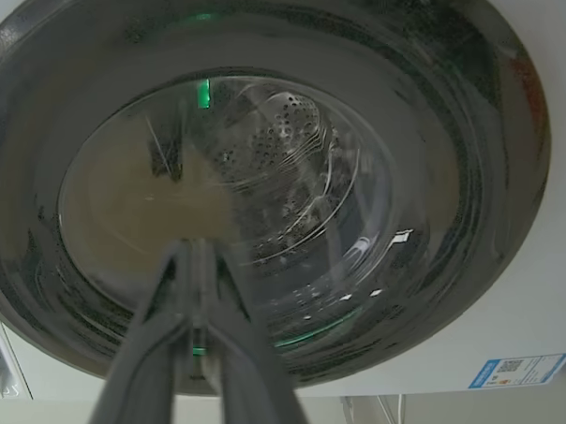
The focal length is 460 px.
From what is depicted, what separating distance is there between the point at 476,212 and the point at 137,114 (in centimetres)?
28.7

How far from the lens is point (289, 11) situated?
0.295 metres

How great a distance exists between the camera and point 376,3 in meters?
0.300

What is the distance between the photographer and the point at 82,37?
0.915 feet

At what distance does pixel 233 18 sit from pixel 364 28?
0.082m

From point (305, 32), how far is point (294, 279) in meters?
0.290

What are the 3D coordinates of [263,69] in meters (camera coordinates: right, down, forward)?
(-0.014, -0.098, 0.324)

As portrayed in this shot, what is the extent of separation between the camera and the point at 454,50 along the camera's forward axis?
12.88 inches

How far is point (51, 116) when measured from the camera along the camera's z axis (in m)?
0.307

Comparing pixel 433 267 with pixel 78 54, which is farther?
pixel 433 267

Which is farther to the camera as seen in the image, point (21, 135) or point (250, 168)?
point (250, 168)

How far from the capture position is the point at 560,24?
14.78 inches

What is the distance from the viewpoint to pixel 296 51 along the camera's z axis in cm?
31.5

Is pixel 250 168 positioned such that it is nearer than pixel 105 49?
No

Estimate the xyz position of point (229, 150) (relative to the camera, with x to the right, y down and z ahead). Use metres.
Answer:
(-0.049, -0.055, 0.411)

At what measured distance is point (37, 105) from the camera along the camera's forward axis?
0.298 meters

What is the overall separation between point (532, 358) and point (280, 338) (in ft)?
1.160

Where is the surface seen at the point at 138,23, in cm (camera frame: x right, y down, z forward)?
(-9.1, -11.9, 28.3)

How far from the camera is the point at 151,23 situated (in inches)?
11.20

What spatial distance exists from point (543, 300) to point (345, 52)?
16.56 inches

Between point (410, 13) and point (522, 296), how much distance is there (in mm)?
387
